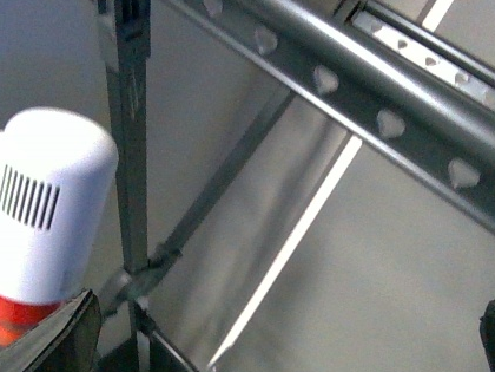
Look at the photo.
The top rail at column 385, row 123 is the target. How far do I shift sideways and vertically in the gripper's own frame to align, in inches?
right 3.3; down 1.2
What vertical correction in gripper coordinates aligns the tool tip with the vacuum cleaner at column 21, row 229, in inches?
down 5.7
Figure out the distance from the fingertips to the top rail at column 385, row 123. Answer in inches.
9.3
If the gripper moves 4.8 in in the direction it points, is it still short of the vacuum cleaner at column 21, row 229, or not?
Yes.
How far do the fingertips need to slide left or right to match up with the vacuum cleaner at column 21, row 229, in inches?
left 8.1
